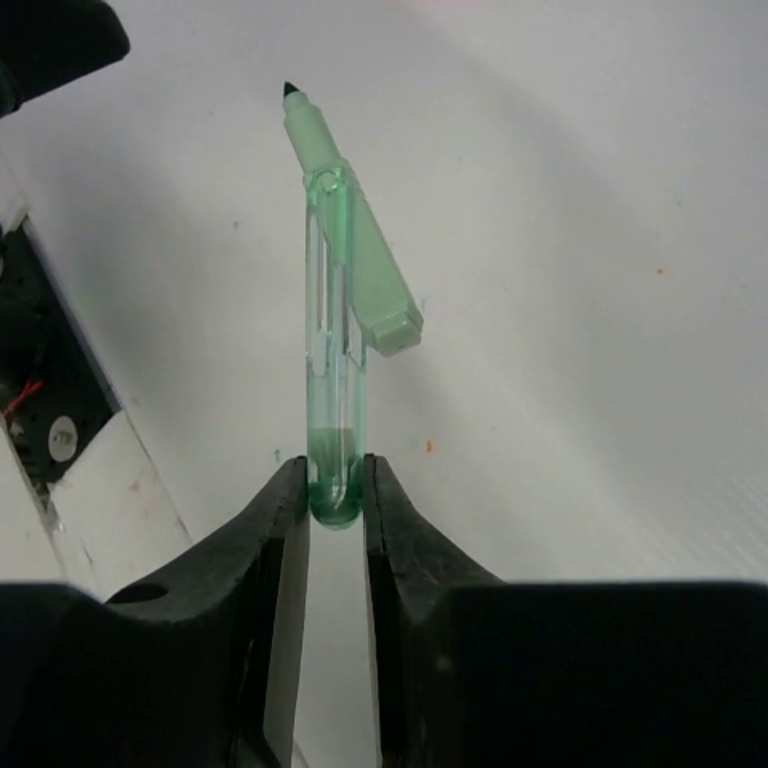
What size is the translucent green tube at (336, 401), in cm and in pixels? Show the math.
True size ≈ 8.3 cm
Opposite edges: (333, 168), (338, 528)
Size in pixels = √((338 - 333)² + (528 - 168)²) = 360 px
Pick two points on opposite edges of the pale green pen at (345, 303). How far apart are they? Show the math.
True size ≈ 2.5 cm
Opposite edges: (308, 306), (413, 299)
Size in pixels = √((413 - 308)² + (306 - 299)²) = 105 px
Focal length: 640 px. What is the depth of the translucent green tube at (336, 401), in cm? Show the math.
Depth = focal length · true size / size in pixels = 640 · 8.3 / 360 = 14.8 cm
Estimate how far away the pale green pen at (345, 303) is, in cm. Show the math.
Depth = focal length · true size / size in pixels = 640 · 2.5 / 105 = 15.2 cm
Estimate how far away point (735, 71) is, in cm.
23.1
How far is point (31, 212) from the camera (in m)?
0.478
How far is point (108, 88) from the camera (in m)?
0.445
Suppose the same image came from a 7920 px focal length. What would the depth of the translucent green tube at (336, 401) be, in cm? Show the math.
Depth = focal length · true size / size in pixels = 7920 · 8.3 / 360 = 182.6 cm
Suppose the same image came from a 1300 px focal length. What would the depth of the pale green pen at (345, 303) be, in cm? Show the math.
Depth = focal length · true size / size in pixels = 1300 · 2.5 / 105 = 31.0 cm
